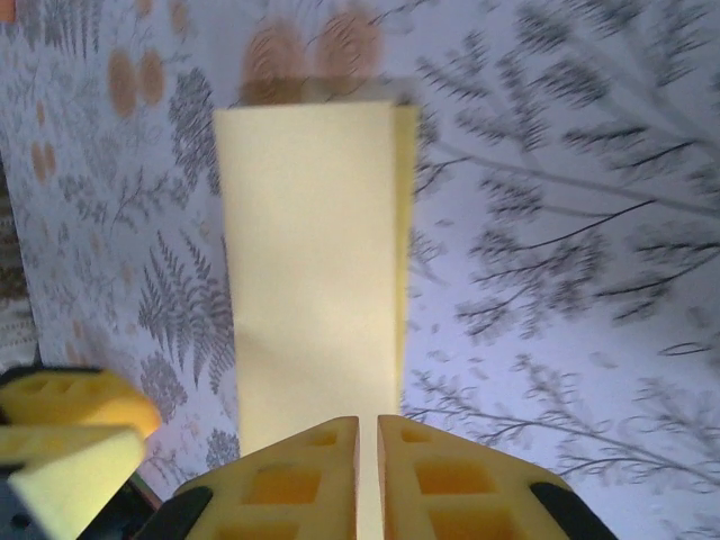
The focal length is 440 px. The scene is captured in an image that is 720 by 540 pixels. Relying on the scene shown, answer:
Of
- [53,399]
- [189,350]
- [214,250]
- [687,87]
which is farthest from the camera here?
[189,350]

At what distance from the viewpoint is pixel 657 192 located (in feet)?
0.326

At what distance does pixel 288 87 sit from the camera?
172 millimetres

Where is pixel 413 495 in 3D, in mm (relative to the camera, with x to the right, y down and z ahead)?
(7, 31, 61)

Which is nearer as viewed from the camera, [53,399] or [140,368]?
[53,399]

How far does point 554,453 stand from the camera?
0.420 ft

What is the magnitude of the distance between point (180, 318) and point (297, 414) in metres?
0.117

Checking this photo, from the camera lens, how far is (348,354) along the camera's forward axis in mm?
173

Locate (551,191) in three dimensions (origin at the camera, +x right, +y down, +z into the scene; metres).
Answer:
(0.049, -0.020, 0.115)

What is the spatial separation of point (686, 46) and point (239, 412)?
0.230 metres

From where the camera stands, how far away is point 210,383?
26.3cm

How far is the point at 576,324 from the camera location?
0.117 m

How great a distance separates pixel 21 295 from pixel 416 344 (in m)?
0.658

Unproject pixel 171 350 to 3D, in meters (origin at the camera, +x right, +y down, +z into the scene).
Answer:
(-0.128, 0.054, 0.291)

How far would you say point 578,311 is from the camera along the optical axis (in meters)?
0.116

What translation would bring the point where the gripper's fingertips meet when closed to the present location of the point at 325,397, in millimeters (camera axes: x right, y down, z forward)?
(-17, 19, 93)

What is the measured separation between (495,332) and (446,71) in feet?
0.258

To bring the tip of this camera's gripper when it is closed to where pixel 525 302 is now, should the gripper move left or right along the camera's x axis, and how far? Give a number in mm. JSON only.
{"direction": "right", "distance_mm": 45}

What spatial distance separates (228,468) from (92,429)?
13.1cm

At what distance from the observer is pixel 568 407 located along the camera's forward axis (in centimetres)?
12.3

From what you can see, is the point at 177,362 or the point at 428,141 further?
the point at 177,362

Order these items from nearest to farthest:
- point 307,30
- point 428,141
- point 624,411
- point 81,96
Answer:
point 624,411
point 428,141
point 307,30
point 81,96

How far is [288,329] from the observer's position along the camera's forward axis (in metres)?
0.189

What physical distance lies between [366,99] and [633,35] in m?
0.079

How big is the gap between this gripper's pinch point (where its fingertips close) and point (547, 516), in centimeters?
4.4

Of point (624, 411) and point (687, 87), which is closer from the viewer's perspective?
point (687, 87)

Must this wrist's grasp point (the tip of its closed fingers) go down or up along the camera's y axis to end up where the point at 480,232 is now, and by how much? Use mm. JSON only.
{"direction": "up", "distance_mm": 47}
